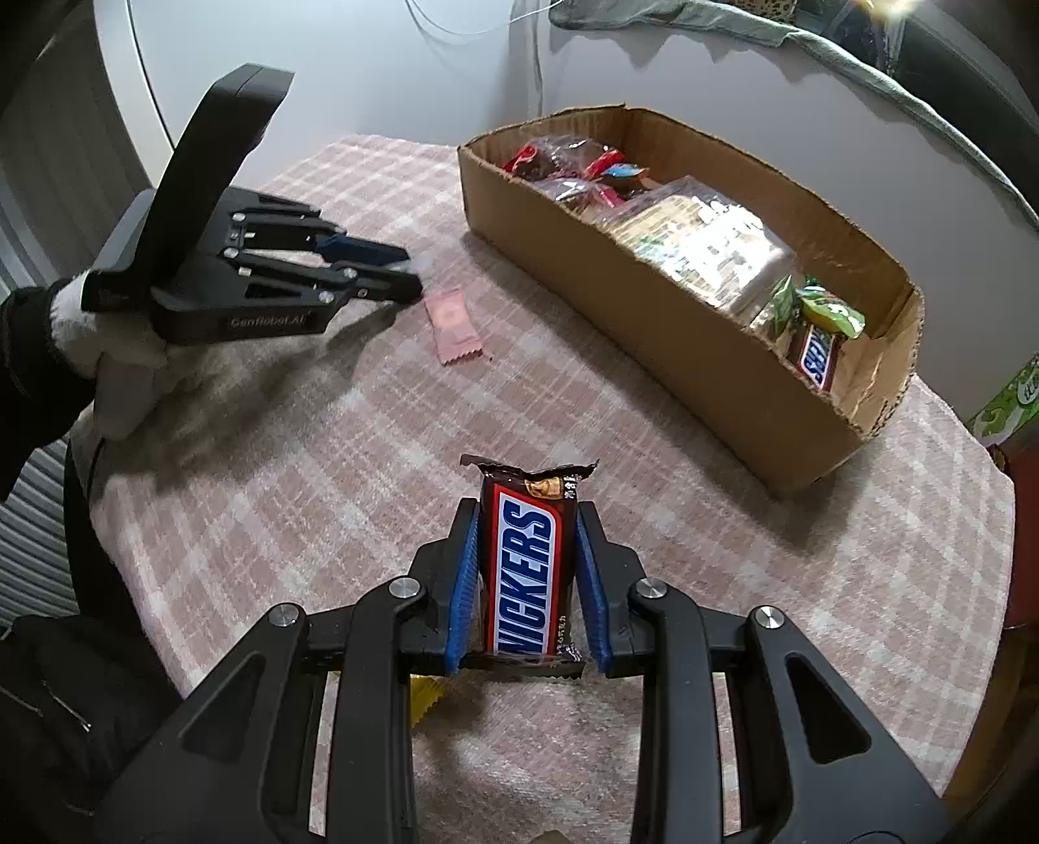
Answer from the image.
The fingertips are 2.3 centimetres off the work surface.
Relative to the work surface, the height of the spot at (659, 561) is 0.0 centimetres.
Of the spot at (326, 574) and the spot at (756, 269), the spot at (756, 269) is higher.
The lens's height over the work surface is 15.3 centimetres.
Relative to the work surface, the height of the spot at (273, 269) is 6.0 centimetres.
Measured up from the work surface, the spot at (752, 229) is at 4.6 centimetres.
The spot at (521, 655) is 4.1 centimetres above the work surface.
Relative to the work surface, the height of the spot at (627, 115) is 5.9 centimetres.
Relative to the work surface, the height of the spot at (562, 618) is 4.1 centimetres.
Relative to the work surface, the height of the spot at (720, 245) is 4.2 centimetres.
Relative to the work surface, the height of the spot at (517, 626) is 4.3 centimetres.
